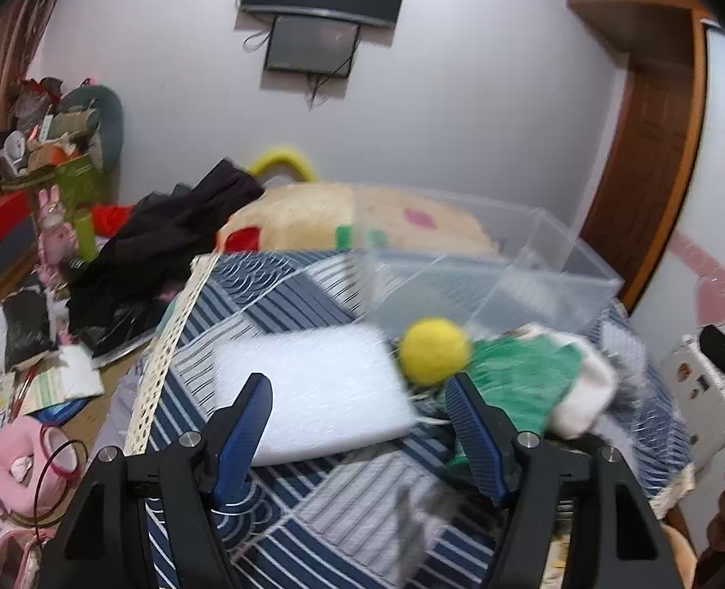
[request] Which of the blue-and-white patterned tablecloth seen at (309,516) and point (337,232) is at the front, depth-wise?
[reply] the blue-and-white patterned tablecloth seen at (309,516)
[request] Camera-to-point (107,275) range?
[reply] roughly 49.9 centimetres
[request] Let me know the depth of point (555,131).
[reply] roughly 146.2 centimetres
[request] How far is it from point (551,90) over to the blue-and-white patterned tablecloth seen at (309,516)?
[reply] roughly 214.0 centimetres
